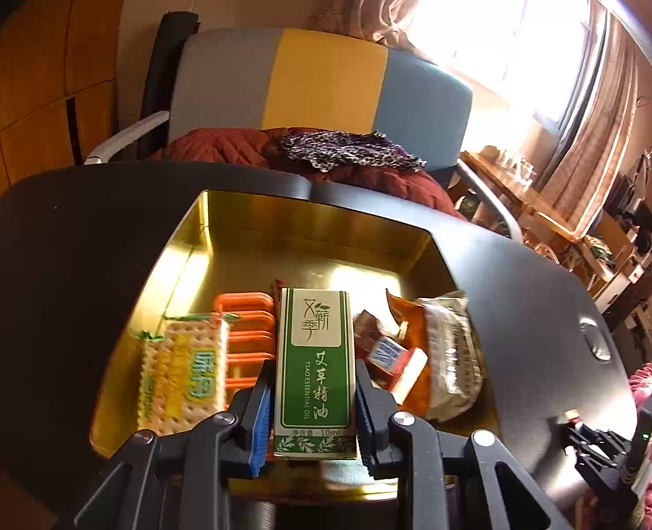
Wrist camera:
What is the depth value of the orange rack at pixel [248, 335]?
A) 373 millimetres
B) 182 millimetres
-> B
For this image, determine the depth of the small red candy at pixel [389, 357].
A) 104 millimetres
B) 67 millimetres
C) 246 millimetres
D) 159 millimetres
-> D
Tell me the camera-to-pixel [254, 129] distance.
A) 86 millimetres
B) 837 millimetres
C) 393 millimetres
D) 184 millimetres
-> B
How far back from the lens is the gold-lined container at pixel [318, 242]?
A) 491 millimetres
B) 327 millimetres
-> B
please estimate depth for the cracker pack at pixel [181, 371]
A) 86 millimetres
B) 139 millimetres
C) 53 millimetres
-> B
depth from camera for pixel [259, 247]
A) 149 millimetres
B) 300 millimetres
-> B
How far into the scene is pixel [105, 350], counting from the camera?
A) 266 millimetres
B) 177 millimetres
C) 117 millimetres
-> B
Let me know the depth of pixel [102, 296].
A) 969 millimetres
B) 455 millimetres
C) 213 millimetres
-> C
